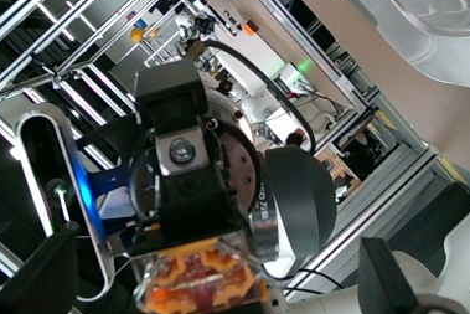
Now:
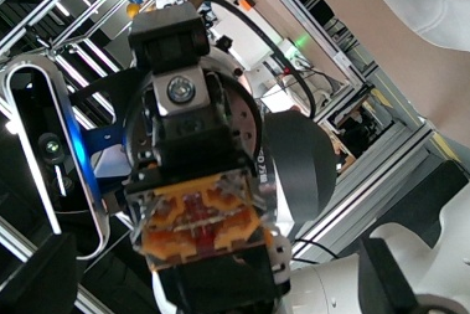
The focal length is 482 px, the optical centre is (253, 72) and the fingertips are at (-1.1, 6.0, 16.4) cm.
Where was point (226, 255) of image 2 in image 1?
[223, 311]
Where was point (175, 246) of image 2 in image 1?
[176, 303]
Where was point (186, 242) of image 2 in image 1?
[186, 300]
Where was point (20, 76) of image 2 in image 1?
[30, 124]
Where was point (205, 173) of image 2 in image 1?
[203, 236]
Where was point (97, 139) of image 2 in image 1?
[102, 182]
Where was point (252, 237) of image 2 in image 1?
[248, 294]
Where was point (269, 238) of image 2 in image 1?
[264, 293]
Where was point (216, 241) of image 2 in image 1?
[214, 298]
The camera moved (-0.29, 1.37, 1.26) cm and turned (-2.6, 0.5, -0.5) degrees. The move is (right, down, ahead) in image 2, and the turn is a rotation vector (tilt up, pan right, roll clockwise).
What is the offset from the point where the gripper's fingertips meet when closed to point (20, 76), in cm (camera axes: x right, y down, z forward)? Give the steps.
In image 1: (30, 124)
Lens distortion: small
With the camera's turn undone = (30, 124) rotated by (2.6, -0.5, 0.5) degrees = (25, 100)
Disparity in y = 100 - 76 = 24 px
Pixels from centre = 100 - 72 = 28 px
Depth = (focal length · move down - pixels from centre · move ahead) / disparity = (482 · 1.37 - 28 · 1.26) / 24 = (660.34 - 35.28) / 24 = 625.06 / 24 = 26.0 cm
Right of the camera = (x - centre x) · depth / focal length = (20 - 253) · 26.0 / 482 = -12.6 cm
Down from the camera = (y - centre y) · depth / focal length = (76 - 72) · 26.0 / 482 = 0.2 cm
From the fingertips = (right, down, depth) - fingertips = (-12.6, 0.2, 26.0) - (-1.1, 6.0, 16.4) = (-11.5, -5.8, 9.6) cm
Would the fingertips close on that exact spot? no
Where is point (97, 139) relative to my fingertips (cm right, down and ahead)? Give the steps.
In image 1: (102, 182)
Lens distortion: small
With the camera's turn undone = (102, 182) rotated by (2.6, -0.5, 0.5) degrees = (98, 158)
Disparity in y = 158 - 139 = 19 px
Pixels from centre = 158 - 72 = 86 px
Depth = (focal length · move down - pixels from centre · move ahead) / disparity = (482 · 1.37 - 86 · 1.26) / 19 = (660.34 - 108.36) / 19 = 551.98 / 19 = 29.1 cm
Right of the camera = (x - centre x) · depth / focal length = (97 - 253) · 29.1 / 482 = -9.4 cm
Down from the camera = (y - centre y) · depth / focal length = (139 - 72) · 29.1 / 482 = 4.0 cm
From the fingertips = (right, down, depth) - fingertips = (-9.4, 4.0, 29.1) - (-1.1, 6.0, 16.4) = (-8.3, -2.0, 12.7) cm
Would the fingertips close on that exact spot? no
